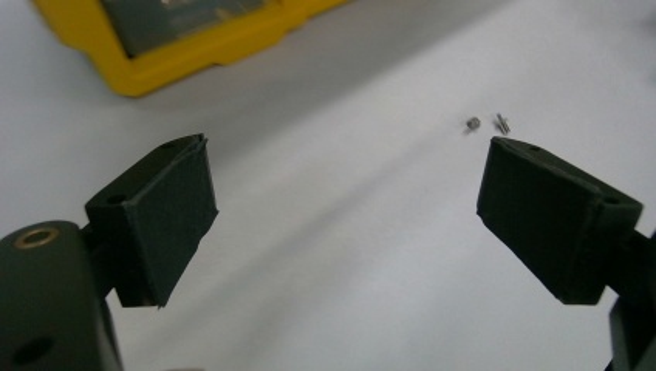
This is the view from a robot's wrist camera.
| spatial distance the spot at pixel (587, 133) to the spot at pixel (373, 57) (centimetres) | 19.2 |
| the spot at pixel (132, 220) distance to camera (centimetres) | 6.6 |
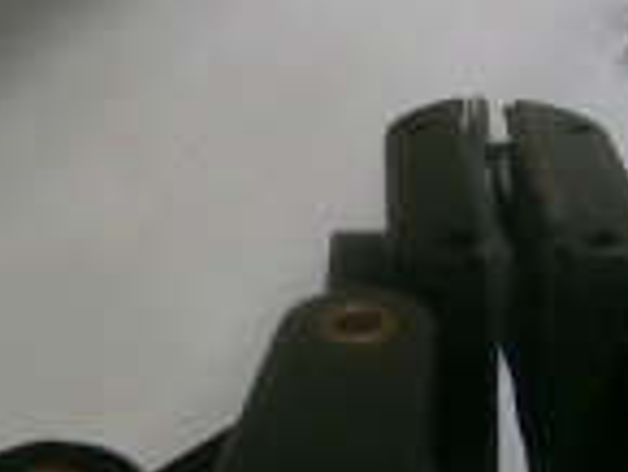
| spatial distance the spot at pixel (262, 383) to the spot at pixel (443, 287) (centimetres) | 2.2 |
| the spot at pixel (262, 383) distance to camera (centimetres) | 7.4 |
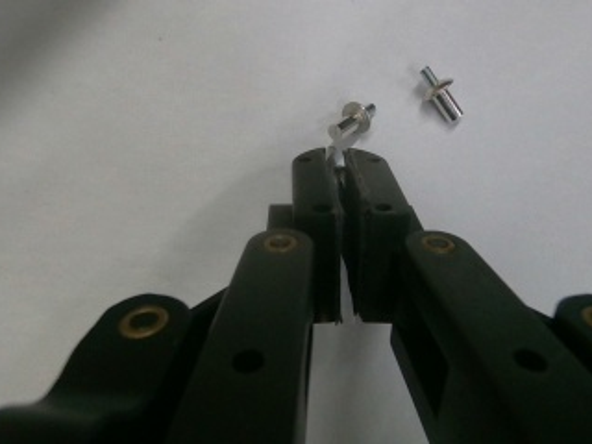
| spatial distance the spot at pixel (265, 261) to the spot at pixel (147, 61) (centimetres) | 7.7 |
| the spot at pixel (135, 298) distance to camera (centimetres) | 7.0 |
